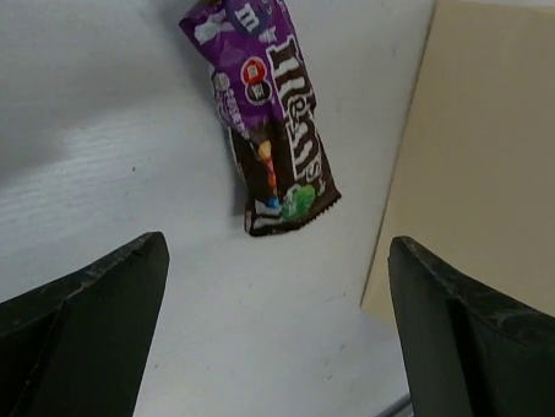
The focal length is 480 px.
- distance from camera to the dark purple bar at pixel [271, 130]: 0.20 m
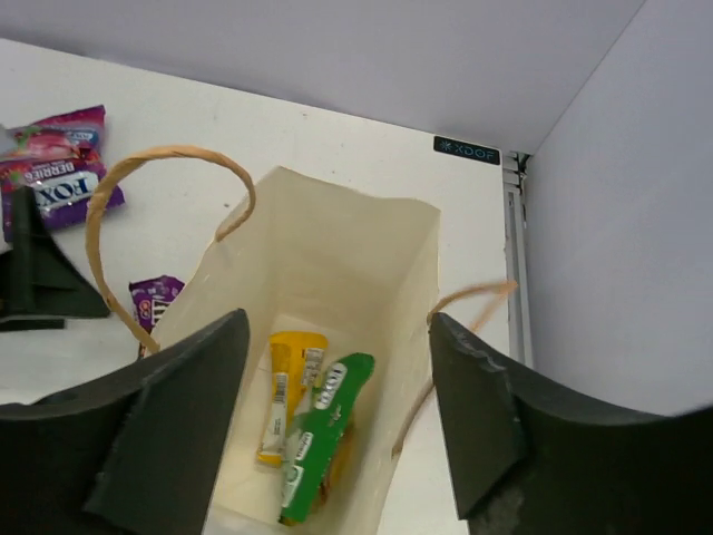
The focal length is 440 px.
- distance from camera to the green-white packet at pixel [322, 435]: 0.38 m
